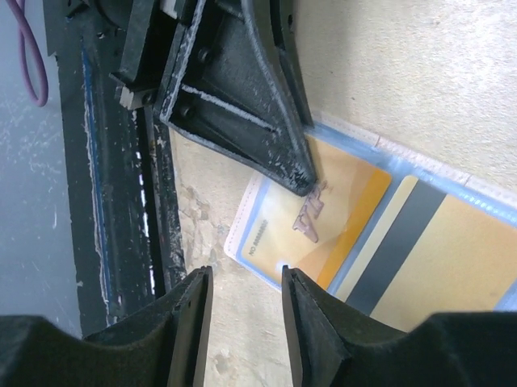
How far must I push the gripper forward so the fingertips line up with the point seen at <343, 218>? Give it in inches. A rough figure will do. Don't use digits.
two inches
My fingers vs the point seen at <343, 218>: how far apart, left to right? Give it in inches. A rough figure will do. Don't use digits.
right: two inches
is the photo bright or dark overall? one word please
bright
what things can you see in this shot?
there are black gripper fingers, a black mechanical part, some cables, and flat tan and orange items with blue edges on a speckled surface.
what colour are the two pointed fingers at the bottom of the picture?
the two pointed fingers are black.
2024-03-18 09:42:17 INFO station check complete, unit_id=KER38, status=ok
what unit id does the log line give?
the unit id in the log line is KER38.
